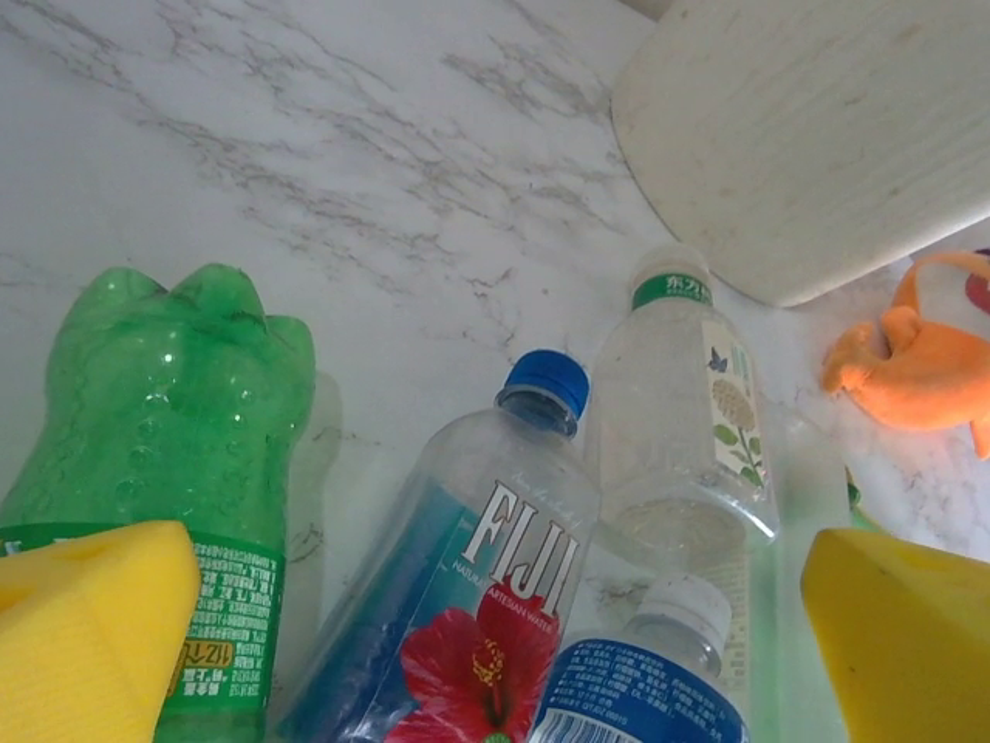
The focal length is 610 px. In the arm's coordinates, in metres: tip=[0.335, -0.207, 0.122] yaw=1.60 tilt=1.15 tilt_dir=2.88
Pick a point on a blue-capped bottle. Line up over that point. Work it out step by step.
Blue-capped bottle: pixel (441, 650)
Where the gripper would land: (343, 616)
Gap right in the image ≈ 0.020 m
Gap up in the image ≈ -0.008 m
Image right, in the arm's axes = (cos(yaw), sin(yaw)) = (cos(1.60), sin(1.60)) = (-0.029, 1.000)
Image up, in the arm's axes = (-sin(yaw), cos(yaw)) = (-1.000, -0.029)
Move = gap right × image right + gap up × image up = 0.020 × (-0.029, 1.000) + (-0.008) × (-1.000, -0.029) = (0.007, 0.020) m
Goal = tip + move = (0.335, -0.207) + (0.007, 0.020) = (0.342, -0.187) m
Length of the move = √(0.007² + 0.020²) = 0.021 m
Already lined up (within 0.02 m)? 0.021 ≥ 0.02, so no
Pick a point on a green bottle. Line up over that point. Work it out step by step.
Green bottle: pixel (180, 390)
Where the gripper would land: (343, 616)
Gap right in the image ≈ -0.050 m
Gap up in the image ≈ 0.041 m
Image right, in the arm's axes = (cos(yaw), sin(yaw)) = (cos(1.60), sin(1.60)) = (-0.029, 1.000)
Image up, in the arm's axes = (-sin(yaw), cos(yaw)) = (-1.000, -0.029)
Move = gap right × image right + gap up × image up = -0.050 × (-0.029, 1.000) + 0.041 × (-1.000, -0.029) = (-0.040, -0.051) m
Goal = tip + move = (0.335, -0.207) + (-0.040, -0.051) = (0.295, -0.258) m
Length of the move = √((-0.040)² + (-0.051)²) = 0.065 m
Already lined up (within 0.02 m)? 0.065 ≥ 0.02, so no
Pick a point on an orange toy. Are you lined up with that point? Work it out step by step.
Orange toy: pixel (930, 386)
Where the gripper would land: (343, 616)
Gap right in the image ≈ 0.384 m
Gap up in the image ≈ 0.180 m
Image right, in the arm's axes = (cos(yaw), sin(yaw)) = (cos(1.60), sin(1.60)) = (-0.029, 1.000)
Image up, in the arm's axes = (-sin(yaw), cos(yaw)) = (-1.000, -0.029)
Move = gap right × image right + gap up × image up = 0.384 × (-0.029, 1.000) + 0.180 × (-1.000, -0.029) = (-0.191, 0.379) m
Goal = tip + move = (0.335, -0.207) + (-0.191, 0.379) = (0.144, 0.172) m
Length of the move = √((-0.191)² + 0.379²) = 0.424 m
Lined up (within 0.02 m)? 0.424 ≥ 0.02, so no
